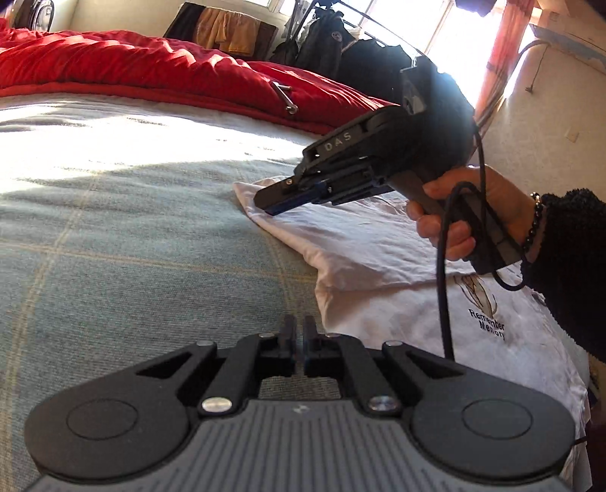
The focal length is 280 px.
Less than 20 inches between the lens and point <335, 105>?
No.

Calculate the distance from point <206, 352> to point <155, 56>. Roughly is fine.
Roughly 25 inches.

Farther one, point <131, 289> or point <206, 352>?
Point <131, 289>.

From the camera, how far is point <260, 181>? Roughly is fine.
Roughly 12 inches.

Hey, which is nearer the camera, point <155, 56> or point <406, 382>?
Point <406, 382>.

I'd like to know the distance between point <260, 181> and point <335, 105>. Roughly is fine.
Roughly 19 inches.

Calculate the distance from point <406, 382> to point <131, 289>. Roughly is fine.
Roughly 6 inches.

